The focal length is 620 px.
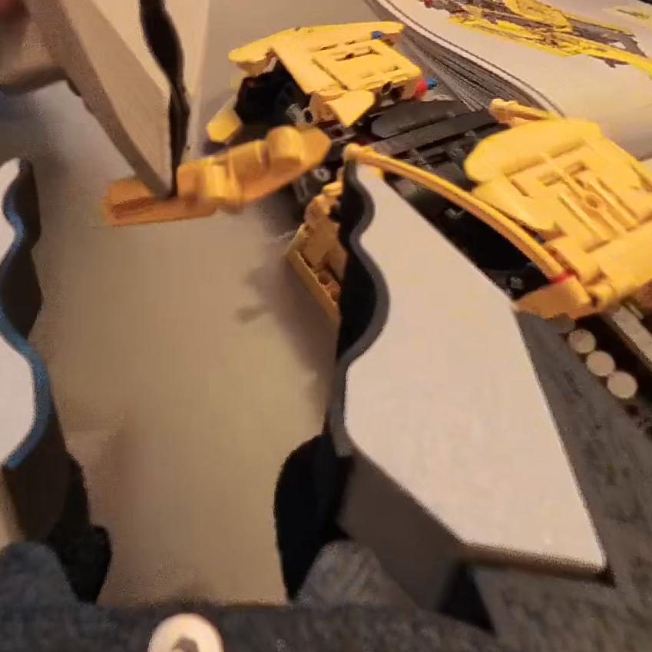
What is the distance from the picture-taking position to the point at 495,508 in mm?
73

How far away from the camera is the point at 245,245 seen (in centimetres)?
23.9

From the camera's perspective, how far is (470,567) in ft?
0.228

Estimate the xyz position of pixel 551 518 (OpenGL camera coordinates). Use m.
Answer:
(0.021, -0.018, -0.074)

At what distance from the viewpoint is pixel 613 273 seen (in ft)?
0.656

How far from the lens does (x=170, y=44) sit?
0.499 ft

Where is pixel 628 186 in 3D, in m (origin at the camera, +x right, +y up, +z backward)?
(0.095, 0.049, -0.224)

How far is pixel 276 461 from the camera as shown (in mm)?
206

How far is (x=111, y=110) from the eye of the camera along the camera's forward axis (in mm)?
138

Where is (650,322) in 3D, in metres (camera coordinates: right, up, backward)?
(0.109, 0.006, -0.251)

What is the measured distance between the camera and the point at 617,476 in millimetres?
79

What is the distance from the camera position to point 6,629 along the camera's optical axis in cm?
5.1
